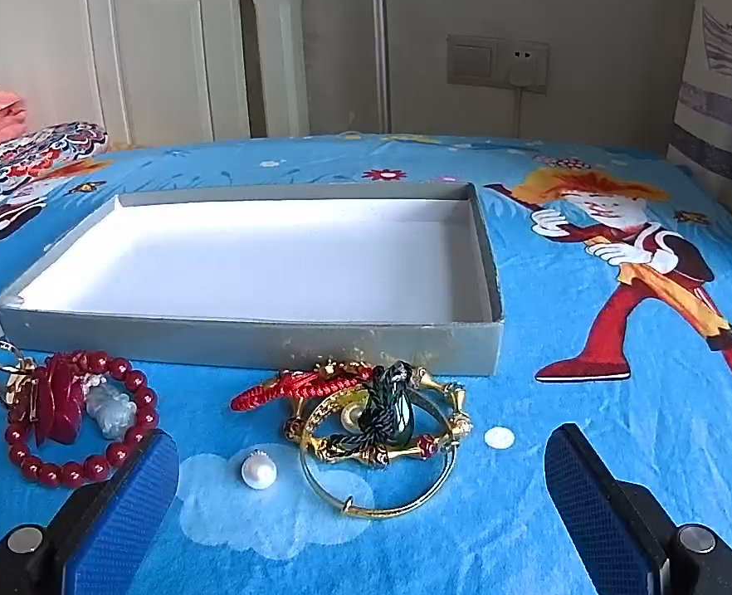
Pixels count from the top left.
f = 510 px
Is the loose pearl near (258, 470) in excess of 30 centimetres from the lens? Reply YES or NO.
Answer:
NO
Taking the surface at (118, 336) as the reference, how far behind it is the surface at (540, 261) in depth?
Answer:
It's 8.3 centimetres farther away.
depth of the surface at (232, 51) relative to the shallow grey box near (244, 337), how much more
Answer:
Depth difference is 62.8 centimetres.
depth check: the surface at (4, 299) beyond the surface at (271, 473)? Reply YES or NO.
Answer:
YES
